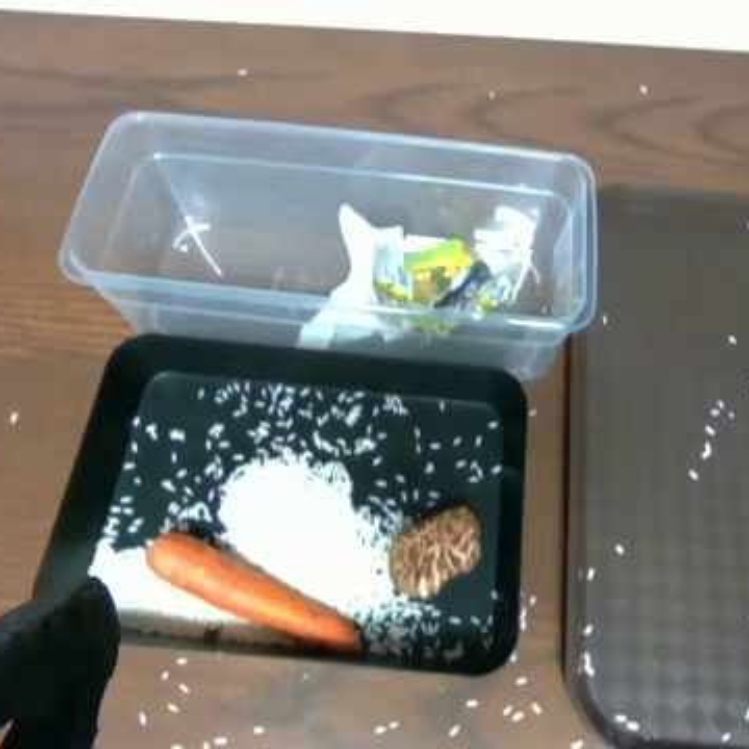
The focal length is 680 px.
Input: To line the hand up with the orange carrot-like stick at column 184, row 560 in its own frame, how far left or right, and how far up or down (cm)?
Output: Left 14.9 cm / down 19.6 cm
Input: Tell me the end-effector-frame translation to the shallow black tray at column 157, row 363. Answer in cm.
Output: Left 19.4 cm / down 12.2 cm / forward 34.3 cm
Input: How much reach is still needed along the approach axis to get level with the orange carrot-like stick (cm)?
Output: 23.2 cm
